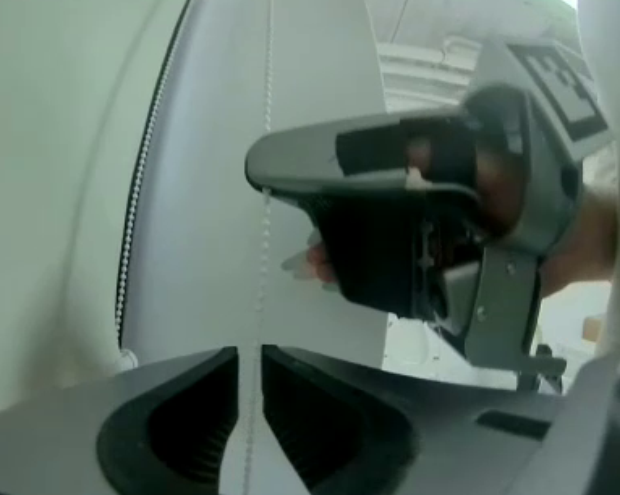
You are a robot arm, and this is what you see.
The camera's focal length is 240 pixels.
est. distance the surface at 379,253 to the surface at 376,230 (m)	0.012
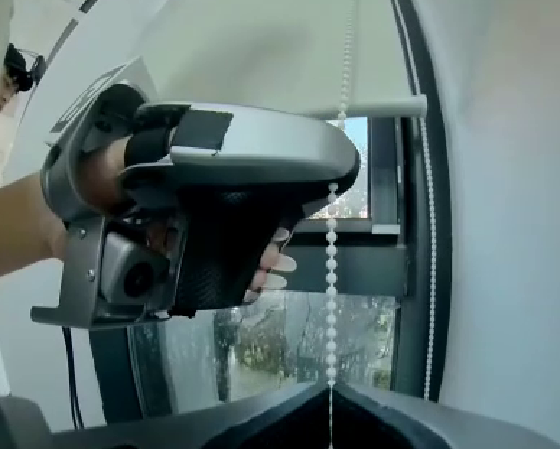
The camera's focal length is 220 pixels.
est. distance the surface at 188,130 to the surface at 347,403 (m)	0.137
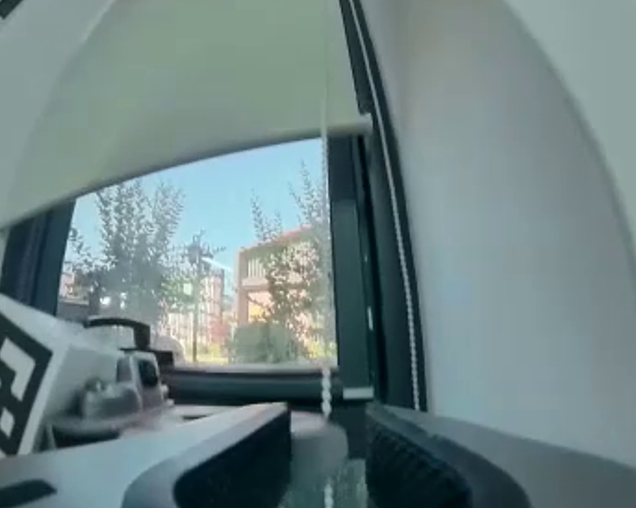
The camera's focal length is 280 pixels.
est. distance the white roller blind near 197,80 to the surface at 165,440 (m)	0.457
